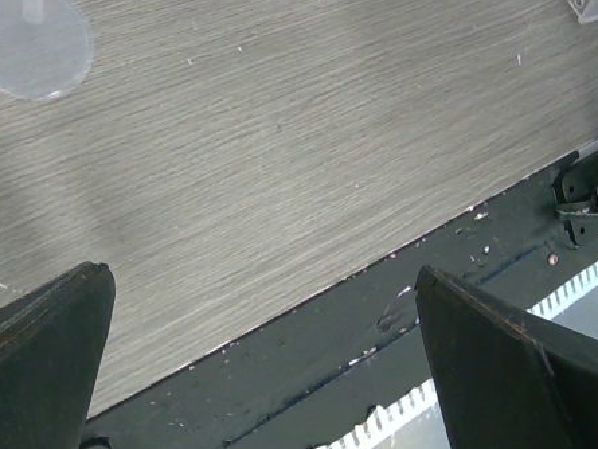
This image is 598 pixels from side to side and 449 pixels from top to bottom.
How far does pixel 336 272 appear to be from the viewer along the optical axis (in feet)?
1.239

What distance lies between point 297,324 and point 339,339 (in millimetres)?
36

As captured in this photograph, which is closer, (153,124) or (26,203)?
(26,203)

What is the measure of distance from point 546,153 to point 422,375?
222mm

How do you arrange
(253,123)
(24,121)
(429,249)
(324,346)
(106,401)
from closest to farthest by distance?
(24,121) → (106,401) → (253,123) → (324,346) → (429,249)

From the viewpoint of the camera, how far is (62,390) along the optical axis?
0.365 ft

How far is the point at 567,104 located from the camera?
1.563ft

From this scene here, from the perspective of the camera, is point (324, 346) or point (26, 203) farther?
point (324, 346)

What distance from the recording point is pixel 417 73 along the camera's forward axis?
398mm

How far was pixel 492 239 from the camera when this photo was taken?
445mm

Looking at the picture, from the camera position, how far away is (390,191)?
1.292ft

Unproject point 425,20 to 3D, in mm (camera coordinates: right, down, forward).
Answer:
(95, -154, 398)

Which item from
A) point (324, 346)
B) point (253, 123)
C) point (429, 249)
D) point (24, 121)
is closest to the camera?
point (24, 121)

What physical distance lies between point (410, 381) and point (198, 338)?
17.6cm

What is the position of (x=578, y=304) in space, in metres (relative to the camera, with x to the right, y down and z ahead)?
(0.259, 0.074, 0.500)

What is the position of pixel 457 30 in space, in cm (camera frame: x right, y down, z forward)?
(12.4, -15.2, 41.3)

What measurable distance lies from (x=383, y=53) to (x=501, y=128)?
0.426ft

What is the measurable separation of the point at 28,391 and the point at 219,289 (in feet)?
0.797

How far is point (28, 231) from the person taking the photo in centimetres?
28.4

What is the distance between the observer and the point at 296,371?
0.367 meters

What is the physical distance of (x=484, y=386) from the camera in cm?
10.5

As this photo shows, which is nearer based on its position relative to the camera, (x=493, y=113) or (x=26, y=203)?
(x=26, y=203)

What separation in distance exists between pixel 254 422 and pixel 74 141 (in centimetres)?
21.4
